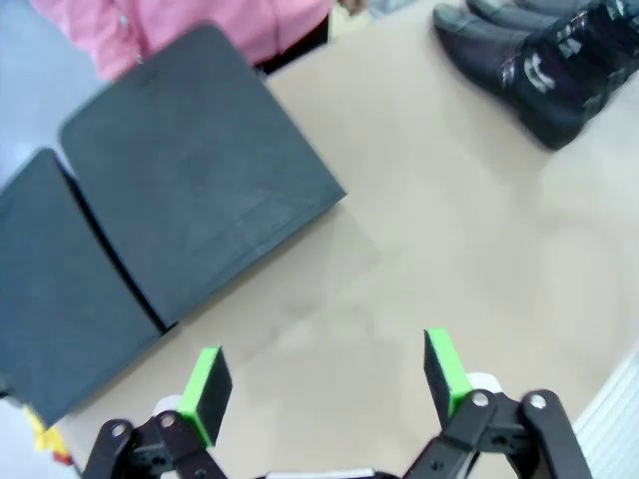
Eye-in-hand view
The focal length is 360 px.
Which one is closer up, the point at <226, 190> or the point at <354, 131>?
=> the point at <226, 190>
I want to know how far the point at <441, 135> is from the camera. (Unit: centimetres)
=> around 41.6 centimeters
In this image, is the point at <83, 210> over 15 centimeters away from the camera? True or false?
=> true
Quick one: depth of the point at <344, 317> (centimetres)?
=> around 37.4 centimeters
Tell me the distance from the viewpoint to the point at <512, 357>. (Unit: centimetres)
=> around 35.5 centimeters
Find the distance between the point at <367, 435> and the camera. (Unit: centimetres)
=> around 34.5 centimeters
